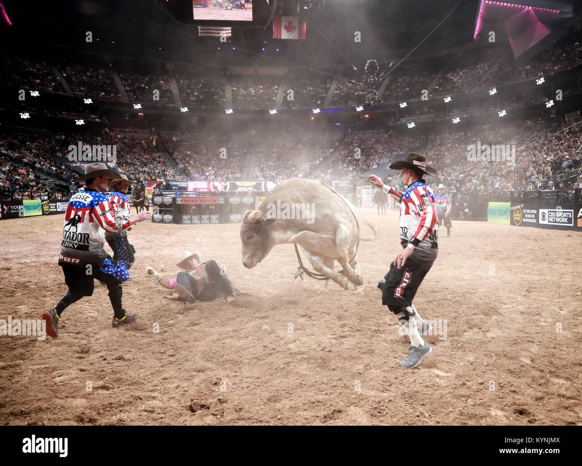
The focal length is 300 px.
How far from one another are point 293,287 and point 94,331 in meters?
3.52

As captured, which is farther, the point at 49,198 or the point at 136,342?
the point at 49,198

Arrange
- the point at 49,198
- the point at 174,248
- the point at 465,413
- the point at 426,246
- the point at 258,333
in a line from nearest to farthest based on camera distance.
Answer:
the point at 465,413, the point at 426,246, the point at 258,333, the point at 174,248, the point at 49,198

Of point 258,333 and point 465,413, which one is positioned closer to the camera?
point 465,413

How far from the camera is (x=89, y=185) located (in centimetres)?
391

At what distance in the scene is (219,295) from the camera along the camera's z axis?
5.56 m

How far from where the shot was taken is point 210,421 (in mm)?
2471

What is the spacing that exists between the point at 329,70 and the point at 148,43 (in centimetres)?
2561

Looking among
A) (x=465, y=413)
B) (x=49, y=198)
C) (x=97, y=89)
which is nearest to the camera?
(x=465, y=413)

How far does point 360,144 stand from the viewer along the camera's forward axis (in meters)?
42.8

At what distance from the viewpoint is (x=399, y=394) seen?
2803 millimetres

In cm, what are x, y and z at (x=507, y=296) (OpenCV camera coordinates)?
(406, 118, 555)

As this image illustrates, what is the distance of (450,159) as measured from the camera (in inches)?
1286

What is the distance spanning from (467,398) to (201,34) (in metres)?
20.7

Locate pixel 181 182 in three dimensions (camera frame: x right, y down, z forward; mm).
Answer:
(-11192, -5194, 30422)

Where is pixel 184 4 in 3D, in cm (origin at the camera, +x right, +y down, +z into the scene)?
(-382, -817, 1060)

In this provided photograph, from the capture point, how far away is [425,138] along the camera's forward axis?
130ft

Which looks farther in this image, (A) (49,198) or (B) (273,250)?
(A) (49,198)

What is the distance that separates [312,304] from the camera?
17.4 ft

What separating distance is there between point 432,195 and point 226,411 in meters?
3.11

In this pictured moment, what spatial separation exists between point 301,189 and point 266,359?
2.68 metres

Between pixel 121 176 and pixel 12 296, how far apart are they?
131 inches

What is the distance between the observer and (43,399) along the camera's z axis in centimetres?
272
